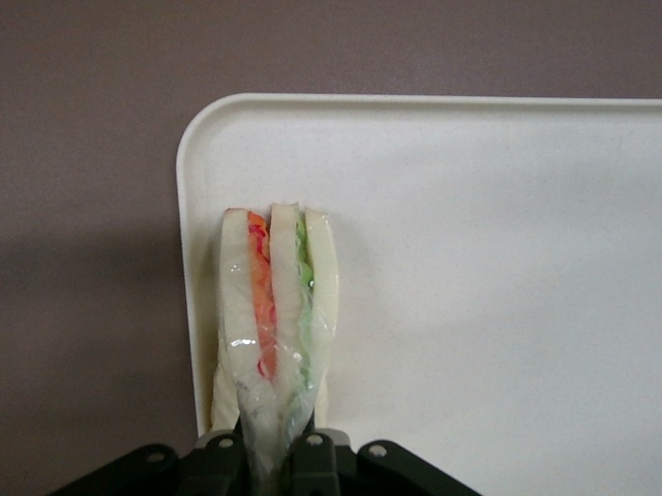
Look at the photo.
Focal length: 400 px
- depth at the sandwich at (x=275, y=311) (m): 0.142
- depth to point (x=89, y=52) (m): 0.182
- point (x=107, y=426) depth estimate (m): 0.207
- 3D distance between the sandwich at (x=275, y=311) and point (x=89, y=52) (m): 0.150
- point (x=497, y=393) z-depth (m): 0.235
